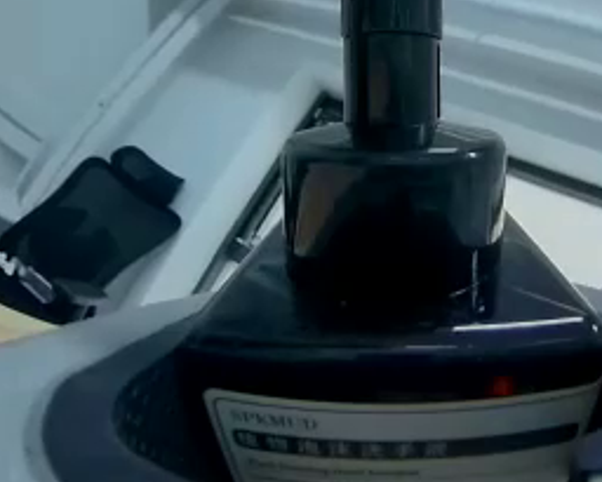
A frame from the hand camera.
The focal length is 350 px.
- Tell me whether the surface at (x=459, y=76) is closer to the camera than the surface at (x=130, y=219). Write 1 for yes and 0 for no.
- 1
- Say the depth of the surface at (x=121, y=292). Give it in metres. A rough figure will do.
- 1.5 m.
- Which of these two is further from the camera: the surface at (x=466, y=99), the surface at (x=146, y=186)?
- The surface at (x=146, y=186).
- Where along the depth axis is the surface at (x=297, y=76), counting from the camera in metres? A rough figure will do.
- 1.5 m.
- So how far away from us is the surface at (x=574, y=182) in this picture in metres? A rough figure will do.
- 1.2 m.
